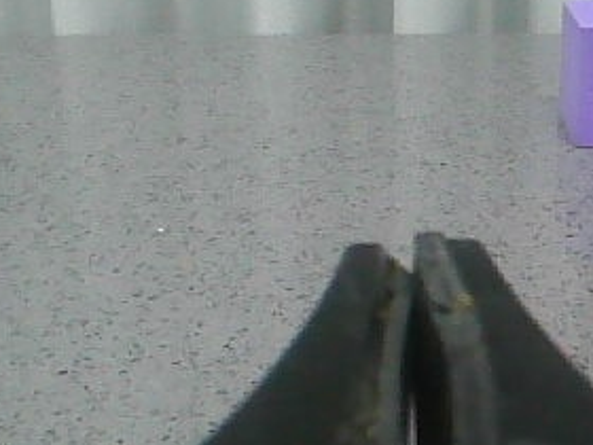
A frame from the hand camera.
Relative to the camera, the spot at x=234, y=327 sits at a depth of 35 cm.
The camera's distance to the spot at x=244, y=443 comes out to 8 cm.
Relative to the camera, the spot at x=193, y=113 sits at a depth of 55 cm.
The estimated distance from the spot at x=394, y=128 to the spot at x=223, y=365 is 22 cm.
